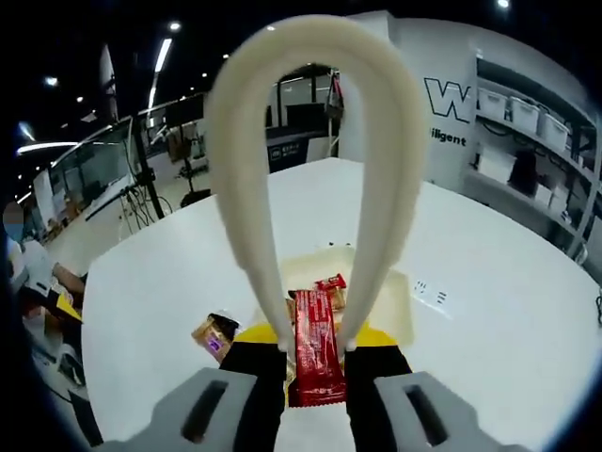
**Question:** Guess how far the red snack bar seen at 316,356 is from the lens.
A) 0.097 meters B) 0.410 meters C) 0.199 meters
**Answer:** A) 0.097 meters

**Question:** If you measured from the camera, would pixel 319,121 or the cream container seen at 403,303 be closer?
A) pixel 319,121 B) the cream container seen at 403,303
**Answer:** B) the cream container seen at 403,303

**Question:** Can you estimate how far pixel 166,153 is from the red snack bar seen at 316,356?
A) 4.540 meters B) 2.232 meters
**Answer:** A) 4.540 meters

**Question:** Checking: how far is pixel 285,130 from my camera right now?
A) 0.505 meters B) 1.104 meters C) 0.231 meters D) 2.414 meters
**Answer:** D) 2.414 meters

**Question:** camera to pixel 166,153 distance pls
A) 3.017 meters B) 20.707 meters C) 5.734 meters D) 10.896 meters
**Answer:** A) 3.017 meters

